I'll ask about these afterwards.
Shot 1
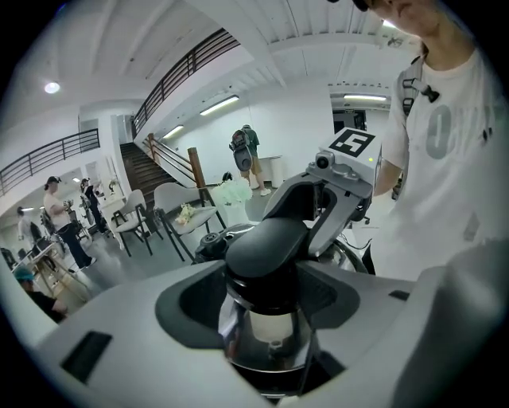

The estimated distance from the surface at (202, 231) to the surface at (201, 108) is 3.41 meters.
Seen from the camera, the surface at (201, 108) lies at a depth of 2.73 meters.
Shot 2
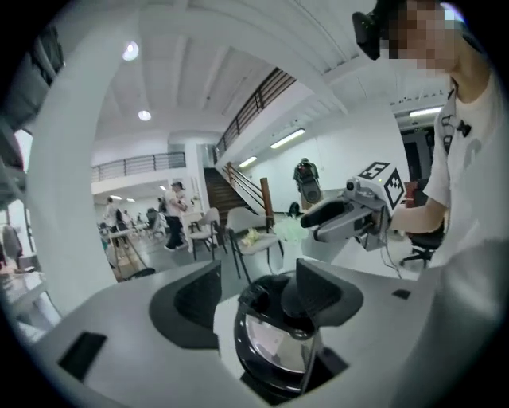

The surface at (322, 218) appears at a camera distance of 0.23 meters.
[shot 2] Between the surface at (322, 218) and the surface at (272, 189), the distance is 4.33 meters.
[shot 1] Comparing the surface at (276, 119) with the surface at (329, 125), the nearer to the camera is the surface at (329, 125).
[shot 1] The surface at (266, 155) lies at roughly 3.02 meters from the camera.
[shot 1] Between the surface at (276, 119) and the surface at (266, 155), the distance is 0.93 meters.
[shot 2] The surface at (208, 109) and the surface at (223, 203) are 5.09 meters apart.
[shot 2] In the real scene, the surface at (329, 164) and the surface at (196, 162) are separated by 3.06 meters, point to point.
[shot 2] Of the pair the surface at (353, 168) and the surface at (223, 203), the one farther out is the surface at (223, 203).
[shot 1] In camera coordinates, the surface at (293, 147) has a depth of 2.70 meters.
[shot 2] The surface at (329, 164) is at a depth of 2.69 meters.
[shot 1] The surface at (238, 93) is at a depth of 2.52 meters.
